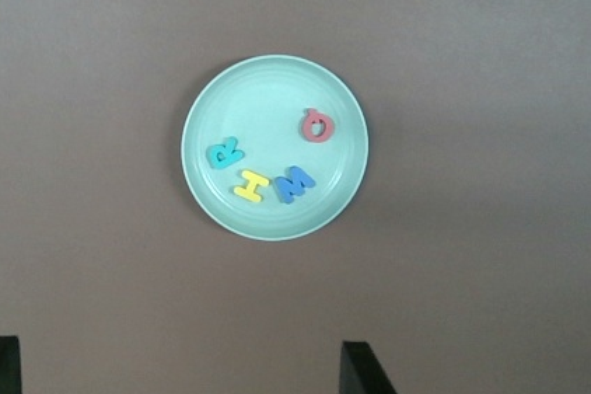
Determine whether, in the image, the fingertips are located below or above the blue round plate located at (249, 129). Below.
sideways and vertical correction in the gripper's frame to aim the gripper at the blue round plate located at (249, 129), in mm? Right by 47 mm, then up by 61 mm.
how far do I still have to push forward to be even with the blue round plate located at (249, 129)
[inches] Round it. 17 in.
